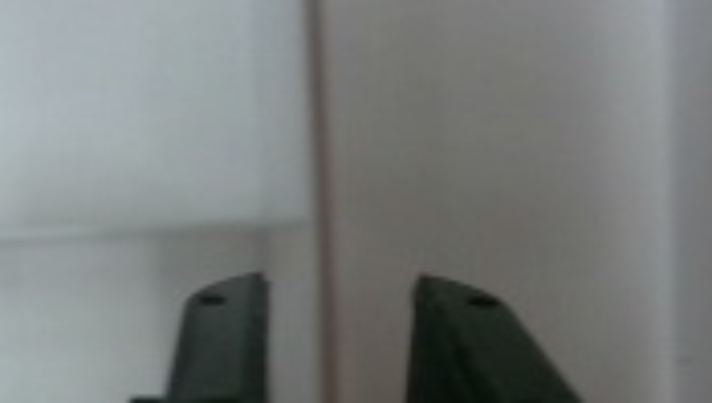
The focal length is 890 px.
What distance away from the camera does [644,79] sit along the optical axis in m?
0.196

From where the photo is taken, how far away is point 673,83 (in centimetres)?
19.6

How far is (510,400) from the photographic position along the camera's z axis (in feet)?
0.263

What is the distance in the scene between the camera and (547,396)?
8.1 cm

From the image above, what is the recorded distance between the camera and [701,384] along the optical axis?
192mm

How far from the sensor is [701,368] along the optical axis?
7.56 inches

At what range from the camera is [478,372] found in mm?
86

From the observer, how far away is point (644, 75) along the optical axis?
0.196 metres

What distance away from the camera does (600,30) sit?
0.195m
